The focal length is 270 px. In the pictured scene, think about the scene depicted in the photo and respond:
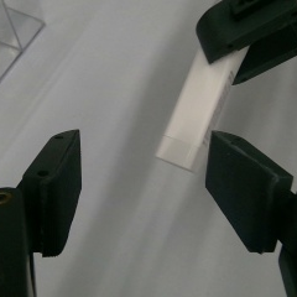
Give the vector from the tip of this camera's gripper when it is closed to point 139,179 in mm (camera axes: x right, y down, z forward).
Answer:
(-8, 21, 89)

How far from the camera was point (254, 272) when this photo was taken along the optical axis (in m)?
0.18

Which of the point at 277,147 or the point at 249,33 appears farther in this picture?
the point at 277,147

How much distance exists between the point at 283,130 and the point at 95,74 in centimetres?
16.8

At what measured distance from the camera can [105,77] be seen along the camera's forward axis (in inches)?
9.27

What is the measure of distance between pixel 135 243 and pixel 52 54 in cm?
17.8

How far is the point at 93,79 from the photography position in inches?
9.18

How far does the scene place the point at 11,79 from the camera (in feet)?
0.73

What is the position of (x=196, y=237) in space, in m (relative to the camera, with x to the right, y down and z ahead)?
(0.033, 0.061, 0.189)

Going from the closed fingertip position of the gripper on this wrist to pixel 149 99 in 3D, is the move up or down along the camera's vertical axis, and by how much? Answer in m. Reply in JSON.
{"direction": "up", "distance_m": 0.044}

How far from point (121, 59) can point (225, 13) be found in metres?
0.14

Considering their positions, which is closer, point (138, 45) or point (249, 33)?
point (249, 33)

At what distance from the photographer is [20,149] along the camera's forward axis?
0.20 meters

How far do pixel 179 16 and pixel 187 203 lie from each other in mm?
192

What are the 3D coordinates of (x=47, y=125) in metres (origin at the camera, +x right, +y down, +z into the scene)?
(-0.081, -0.018, 0.209)

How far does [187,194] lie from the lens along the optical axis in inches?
7.92

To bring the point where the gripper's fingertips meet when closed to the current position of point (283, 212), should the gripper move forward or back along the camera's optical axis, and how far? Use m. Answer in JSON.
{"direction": "back", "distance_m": 0.038}

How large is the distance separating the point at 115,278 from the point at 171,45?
208 mm

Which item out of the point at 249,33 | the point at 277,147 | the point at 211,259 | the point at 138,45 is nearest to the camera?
the point at 249,33

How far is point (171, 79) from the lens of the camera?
0.24 meters

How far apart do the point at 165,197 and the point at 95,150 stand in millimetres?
64

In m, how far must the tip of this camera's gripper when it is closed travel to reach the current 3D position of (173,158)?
0.03

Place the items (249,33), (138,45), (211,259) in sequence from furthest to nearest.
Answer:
(138,45) → (211,259) → (249,33)

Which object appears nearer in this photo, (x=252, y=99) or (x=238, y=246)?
(x=238, y=246)

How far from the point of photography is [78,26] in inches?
10.11

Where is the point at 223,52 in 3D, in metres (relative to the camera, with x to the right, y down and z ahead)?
(0.034, -0.044, 0.125)

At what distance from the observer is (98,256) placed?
0.17m
